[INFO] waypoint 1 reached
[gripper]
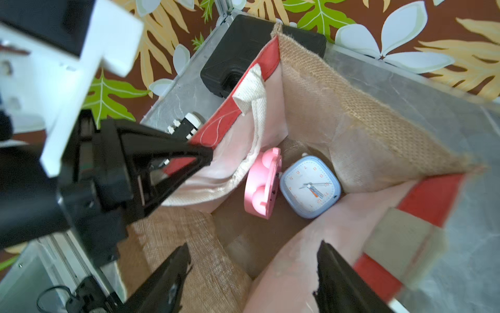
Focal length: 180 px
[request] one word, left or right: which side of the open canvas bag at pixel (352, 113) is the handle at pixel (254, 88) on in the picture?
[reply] left
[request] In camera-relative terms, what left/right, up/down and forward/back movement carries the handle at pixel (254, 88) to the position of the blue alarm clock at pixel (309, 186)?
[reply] right 10.4cm, then down 10.9cm, then forward 15.4cm
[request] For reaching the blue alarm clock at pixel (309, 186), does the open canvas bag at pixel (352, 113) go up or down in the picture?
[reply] down
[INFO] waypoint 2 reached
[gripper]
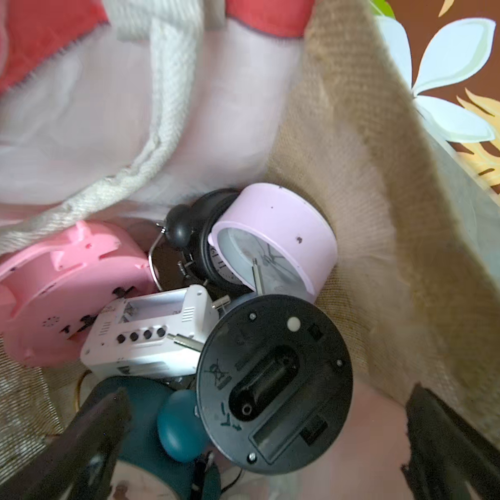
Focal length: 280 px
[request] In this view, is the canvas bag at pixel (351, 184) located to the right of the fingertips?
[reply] yes
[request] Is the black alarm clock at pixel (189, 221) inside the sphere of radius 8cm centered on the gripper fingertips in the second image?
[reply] no
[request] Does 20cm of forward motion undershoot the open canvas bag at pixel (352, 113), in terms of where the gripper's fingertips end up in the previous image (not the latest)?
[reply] no
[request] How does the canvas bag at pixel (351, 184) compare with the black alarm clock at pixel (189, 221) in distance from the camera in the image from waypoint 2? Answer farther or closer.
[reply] closer
